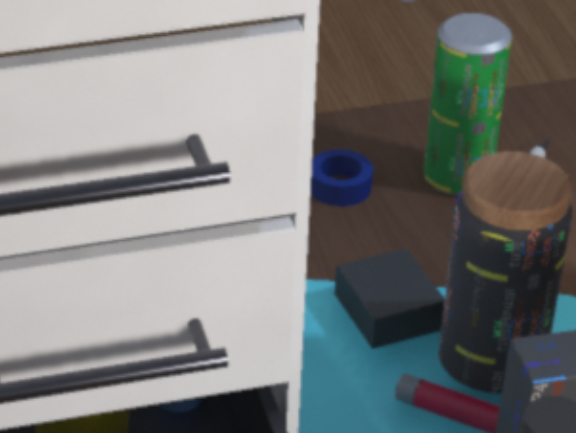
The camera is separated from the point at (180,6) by 31.1 inches.
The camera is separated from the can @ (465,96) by 49.5 inches.
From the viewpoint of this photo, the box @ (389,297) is 46.1 inches away.
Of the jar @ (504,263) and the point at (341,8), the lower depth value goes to the jar @ (504,263).
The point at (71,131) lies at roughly 32.1 inches from the camera.
